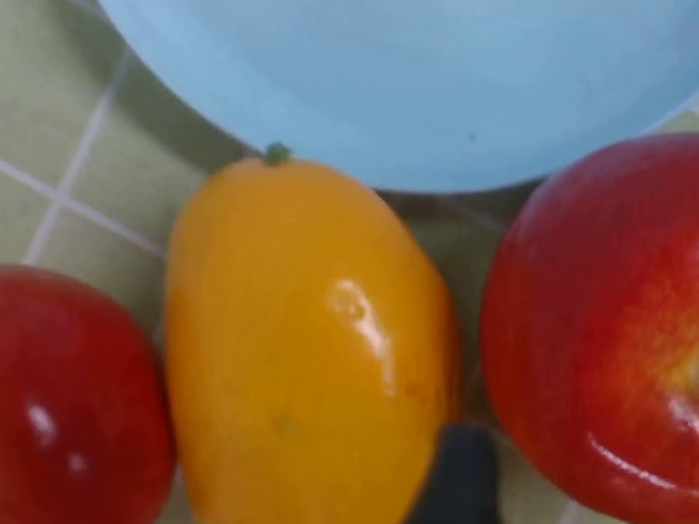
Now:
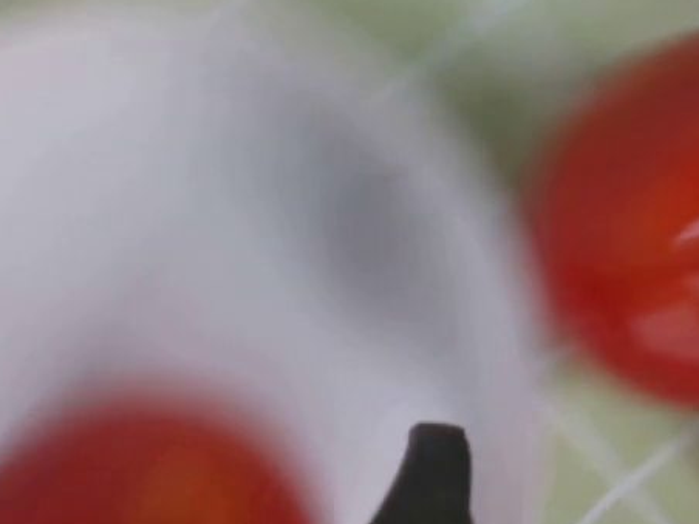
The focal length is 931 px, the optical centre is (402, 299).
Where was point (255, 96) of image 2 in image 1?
out of view
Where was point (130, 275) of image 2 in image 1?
out of view
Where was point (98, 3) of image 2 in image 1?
out of view
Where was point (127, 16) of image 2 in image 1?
out of view
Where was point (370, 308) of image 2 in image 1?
out of view
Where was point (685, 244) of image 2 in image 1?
out of view
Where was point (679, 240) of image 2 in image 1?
out of view
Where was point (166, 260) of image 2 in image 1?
out of view
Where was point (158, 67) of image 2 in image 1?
out of view
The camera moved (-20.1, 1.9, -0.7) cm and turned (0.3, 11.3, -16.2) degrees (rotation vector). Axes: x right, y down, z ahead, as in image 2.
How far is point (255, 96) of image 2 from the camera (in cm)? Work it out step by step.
Match in image 1: out of view, so can't triangulate
Estimated depth ≈ 23.0 cm
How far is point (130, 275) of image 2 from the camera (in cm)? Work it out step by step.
Match in image 1: out of view, so can't triangulate
Estimated depth ≈ 23.4 cm
